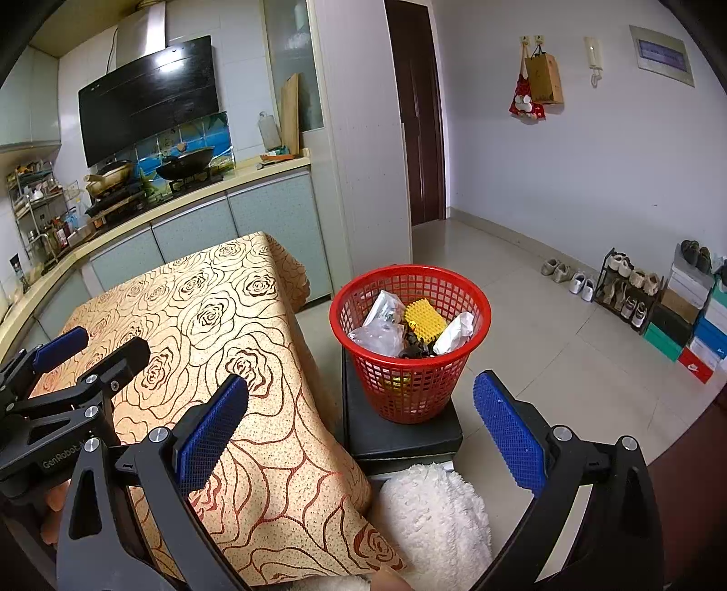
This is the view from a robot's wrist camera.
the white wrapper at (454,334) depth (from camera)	0.354m
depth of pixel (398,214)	1.143m
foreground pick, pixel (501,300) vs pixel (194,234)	pixel (194,234)
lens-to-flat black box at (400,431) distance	0.393m
